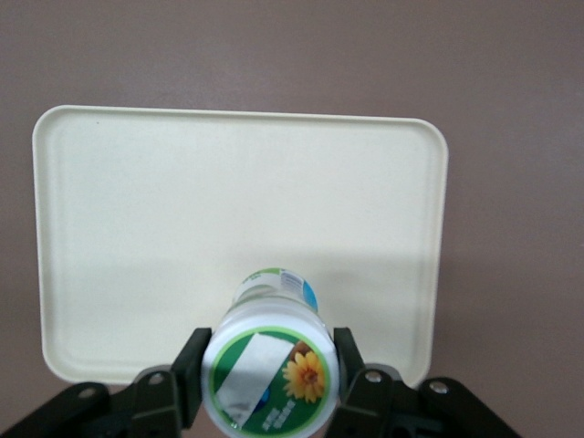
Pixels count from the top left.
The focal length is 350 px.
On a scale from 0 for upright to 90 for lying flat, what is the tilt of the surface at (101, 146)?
about 90°

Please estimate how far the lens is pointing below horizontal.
about 84°

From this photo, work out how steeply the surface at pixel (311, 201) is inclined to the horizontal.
about 0°

